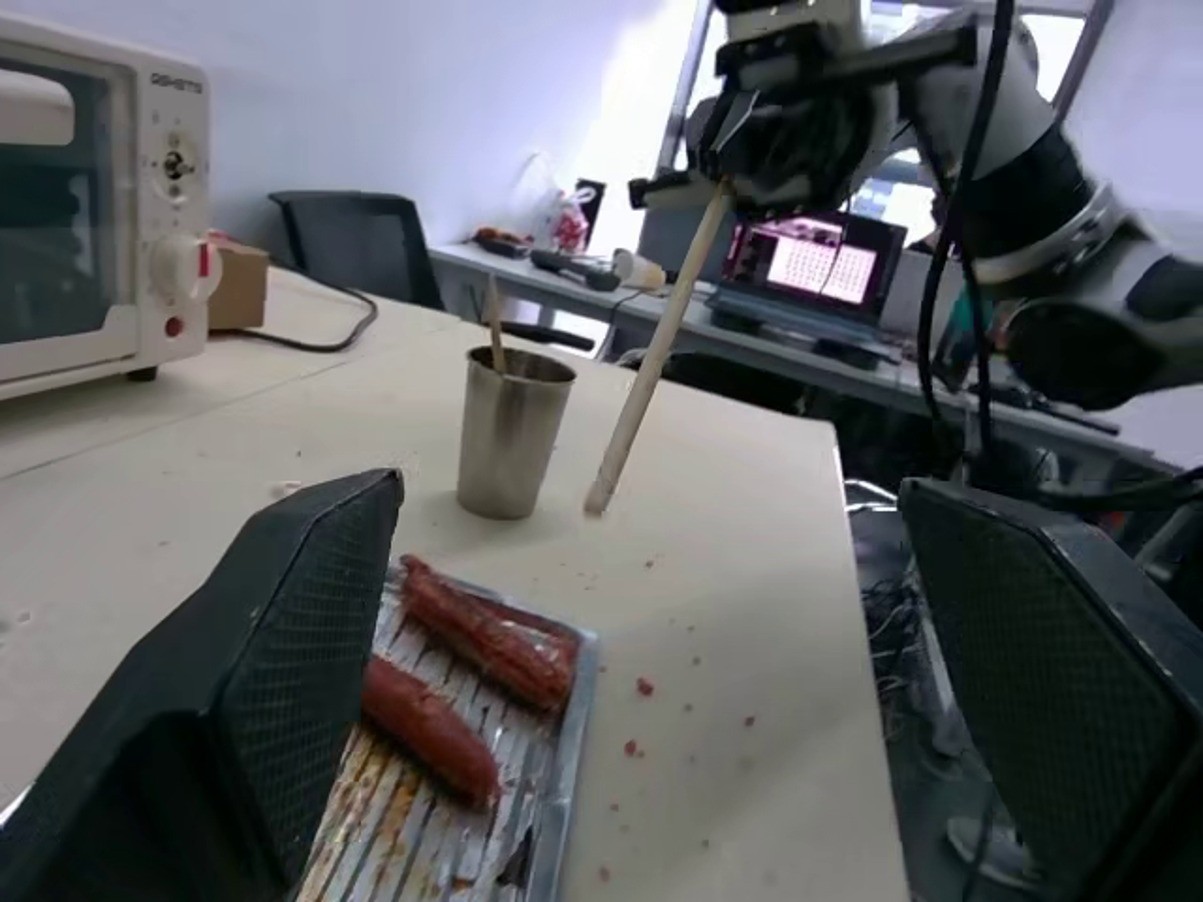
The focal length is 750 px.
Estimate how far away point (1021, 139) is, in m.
0.313
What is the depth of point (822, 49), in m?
0.243
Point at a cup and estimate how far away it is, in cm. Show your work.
Location: (512, 433)
Opposite edges: (506, 517), (523, 351)
Span in pixels = sqrt((523 - 506)**2 + (517 - 351)**2) = 167 px
Physical span ~ 10.0 cm
Depth = focal length * physical span / span in pixels = 750 * 10.0 / 167 = 44.9 cm
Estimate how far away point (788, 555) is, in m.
0.465
